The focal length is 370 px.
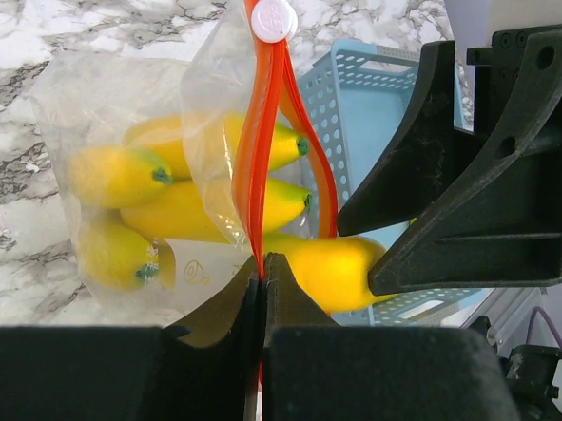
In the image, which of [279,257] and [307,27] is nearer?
[279,257]

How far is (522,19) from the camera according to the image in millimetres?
150

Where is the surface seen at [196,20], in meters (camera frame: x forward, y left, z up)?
(0.365, 0.083, 0.186)

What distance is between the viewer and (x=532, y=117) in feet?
0.43

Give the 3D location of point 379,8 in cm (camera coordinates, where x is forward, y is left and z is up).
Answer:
(52.0, -13.8, 28.3)

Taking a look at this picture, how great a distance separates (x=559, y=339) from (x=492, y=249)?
28.99 inches

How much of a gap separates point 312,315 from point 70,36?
326 millimetres

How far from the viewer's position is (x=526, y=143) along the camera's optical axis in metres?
0.14

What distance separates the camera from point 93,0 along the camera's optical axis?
314 millimetres

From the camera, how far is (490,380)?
0.099 feet

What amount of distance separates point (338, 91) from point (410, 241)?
0.23 metres

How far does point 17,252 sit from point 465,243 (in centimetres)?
29.4

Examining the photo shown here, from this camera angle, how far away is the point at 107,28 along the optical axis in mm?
318

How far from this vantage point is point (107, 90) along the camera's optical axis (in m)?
0.31

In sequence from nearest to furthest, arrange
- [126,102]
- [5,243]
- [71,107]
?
[5,243]
[71,107]
[126,102]

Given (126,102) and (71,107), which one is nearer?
(71,107)

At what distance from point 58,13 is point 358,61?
0.902 feet

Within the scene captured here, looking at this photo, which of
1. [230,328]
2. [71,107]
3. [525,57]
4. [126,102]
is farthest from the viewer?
[126,102]

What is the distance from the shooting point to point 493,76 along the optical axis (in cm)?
16.8

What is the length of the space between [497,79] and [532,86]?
37 mm

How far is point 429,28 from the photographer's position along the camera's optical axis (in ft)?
1.91

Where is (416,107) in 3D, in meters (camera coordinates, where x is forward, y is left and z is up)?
(0.198, -0.072, 0.055)

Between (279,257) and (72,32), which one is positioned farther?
(72,32)
